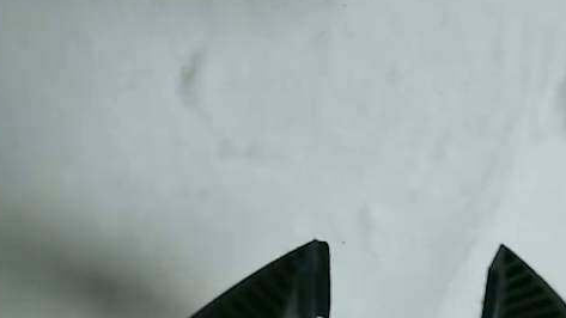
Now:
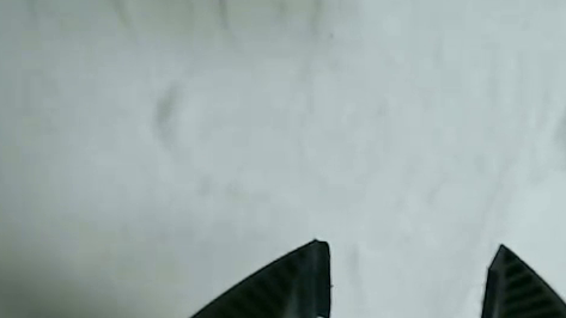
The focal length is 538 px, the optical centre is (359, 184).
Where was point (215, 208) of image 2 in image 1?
[235, 168]
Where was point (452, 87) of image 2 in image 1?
[458, 54]
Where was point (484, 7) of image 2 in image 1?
out of view
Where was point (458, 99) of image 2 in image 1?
[463, 65]
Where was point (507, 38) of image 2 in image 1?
[510, 7]
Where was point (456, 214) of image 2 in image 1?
[460, 175]
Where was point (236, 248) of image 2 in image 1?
[254, 206]
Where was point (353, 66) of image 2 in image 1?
[365, 33]
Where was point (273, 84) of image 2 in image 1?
[289, 50]
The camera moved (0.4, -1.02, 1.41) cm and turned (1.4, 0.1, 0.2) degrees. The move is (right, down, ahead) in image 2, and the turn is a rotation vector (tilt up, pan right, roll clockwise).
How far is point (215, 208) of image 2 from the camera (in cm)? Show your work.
Same point in image 1: (235, 168)
Lens distortion: small
With the camera's turn undone = (235, 168) rotated by (-1.4, -0.1, -0.2) degrees = (234, 182)
Disparity in y = 182 - 208 = -26 px
Pixels from centre = 182 - 184 = -2 px
Depth = (focal length × move down - pixels from centre × move ahead) / disparity = (538 × (-1.02) - (-2) × 1.41) / (-26) = (-548.76 - (-2.82)) / (-26) = -545.94 / (-26) = 21.0 cm
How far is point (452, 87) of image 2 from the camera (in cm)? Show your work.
Same point in image 1: (458, 54)
Lens distortion: small
With the camera's turn undone = (458, 54) rotated by (-1.4, -0.1, -0.2) degrees = (456, 68)
Disparity in y = 68 - 87 = -19 px
Pixels from centre = 68 - 184 = -116 px
Depth = (focal length × move down - pixels from centre × move ahead) / disparity = (538 × (-1.02) - (-116) × 1.41) / (-19) = (-548.76 - (-163.56)) / (-19) = -385.2 / (-19) = 20.3 cm
